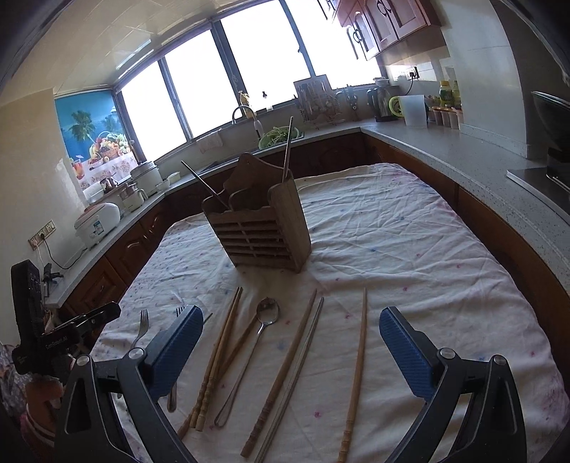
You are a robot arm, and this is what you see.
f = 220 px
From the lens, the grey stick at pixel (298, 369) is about 0.208 meters away.
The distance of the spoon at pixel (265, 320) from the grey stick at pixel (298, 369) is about 0.088 meters.
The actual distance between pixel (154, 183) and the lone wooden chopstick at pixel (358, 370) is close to 1.988 meters.
